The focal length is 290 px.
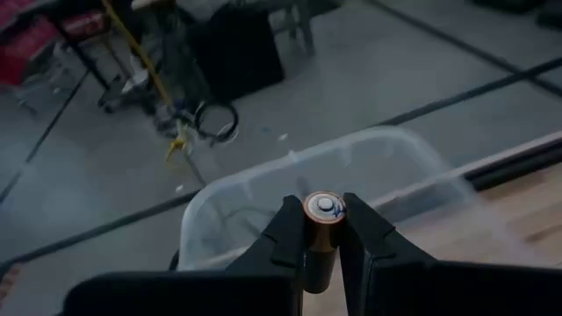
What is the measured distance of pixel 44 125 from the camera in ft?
9.497

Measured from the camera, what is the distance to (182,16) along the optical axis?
6.843 ft

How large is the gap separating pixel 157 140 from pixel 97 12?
1236mm

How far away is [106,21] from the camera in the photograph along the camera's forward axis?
2526mm

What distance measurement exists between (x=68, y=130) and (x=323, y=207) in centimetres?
335.9

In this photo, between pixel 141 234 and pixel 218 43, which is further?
pixel 218 43

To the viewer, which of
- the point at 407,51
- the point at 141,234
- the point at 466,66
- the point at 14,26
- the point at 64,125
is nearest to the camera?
the point at 141,234

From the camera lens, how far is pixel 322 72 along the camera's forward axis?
229.1cm

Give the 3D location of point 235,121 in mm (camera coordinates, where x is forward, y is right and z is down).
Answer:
(1940, -320, -265)

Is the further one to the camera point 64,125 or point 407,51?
point 64,125

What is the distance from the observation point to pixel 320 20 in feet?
10.092

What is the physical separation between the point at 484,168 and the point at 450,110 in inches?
59.48

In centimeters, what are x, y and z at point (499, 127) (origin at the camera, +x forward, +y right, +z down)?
(143.8, 110.6, -16.8)

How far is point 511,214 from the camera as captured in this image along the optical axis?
0.299m

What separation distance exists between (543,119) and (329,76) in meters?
1.321

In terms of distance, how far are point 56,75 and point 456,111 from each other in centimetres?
400.4

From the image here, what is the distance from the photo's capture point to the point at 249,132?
6.458 ft

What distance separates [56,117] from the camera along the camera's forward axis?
301.7 centimetres

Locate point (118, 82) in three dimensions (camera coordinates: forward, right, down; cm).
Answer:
(288.9, -167.8, -80.4)

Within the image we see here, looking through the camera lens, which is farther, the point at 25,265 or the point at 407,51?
the point at 407,51

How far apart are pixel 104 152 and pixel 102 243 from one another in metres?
0.963

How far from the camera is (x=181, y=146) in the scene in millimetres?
2022

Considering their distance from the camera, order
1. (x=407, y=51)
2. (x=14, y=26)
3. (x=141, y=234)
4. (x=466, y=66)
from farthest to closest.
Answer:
(x=14, y=26) → (x=407, y=51) → (x=466, y=66) → (x=141, y=234)
